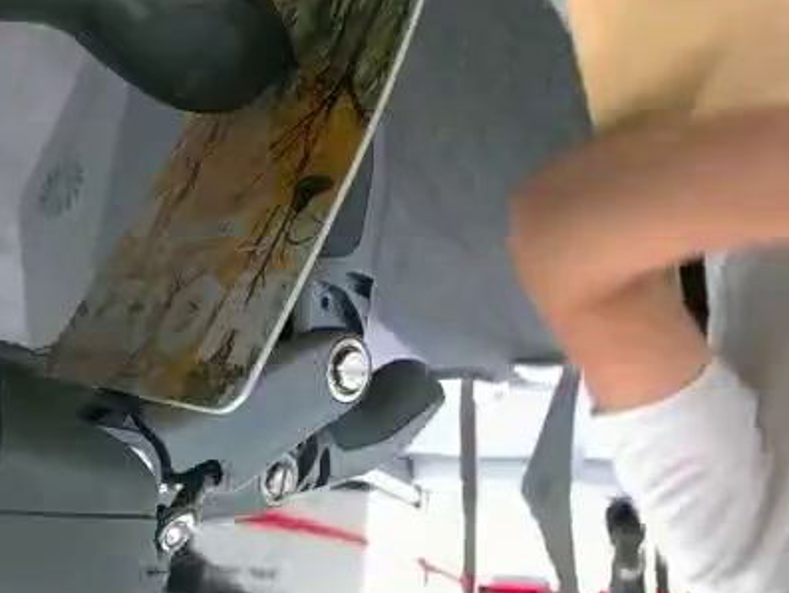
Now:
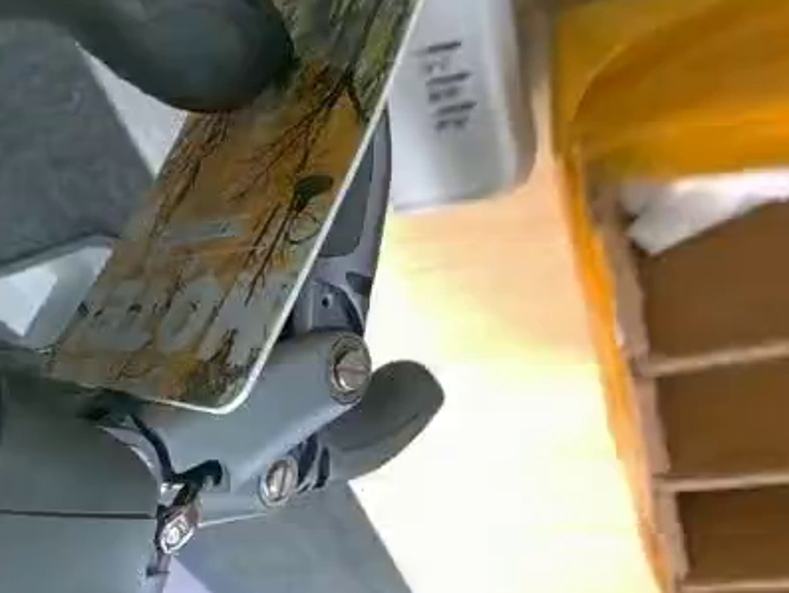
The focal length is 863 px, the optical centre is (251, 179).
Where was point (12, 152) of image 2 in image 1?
out of view
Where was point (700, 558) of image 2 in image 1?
out of view
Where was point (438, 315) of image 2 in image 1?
out of view
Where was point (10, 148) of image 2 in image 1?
out of view
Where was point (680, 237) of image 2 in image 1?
out of view
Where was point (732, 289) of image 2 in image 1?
out of view
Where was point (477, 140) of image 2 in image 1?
out of view
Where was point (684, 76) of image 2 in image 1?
out of view
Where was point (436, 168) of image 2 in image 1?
out of view
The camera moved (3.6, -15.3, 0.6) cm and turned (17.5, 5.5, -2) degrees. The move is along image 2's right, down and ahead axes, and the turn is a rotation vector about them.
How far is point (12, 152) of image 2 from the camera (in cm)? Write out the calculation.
In image 1: out of view, so can't triangulate
Depth by eye ≈ 133.2 cm
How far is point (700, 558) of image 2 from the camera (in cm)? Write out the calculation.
In image 1: out of view, so can't triangulate
Depth by eye ≈ 16.7 cm
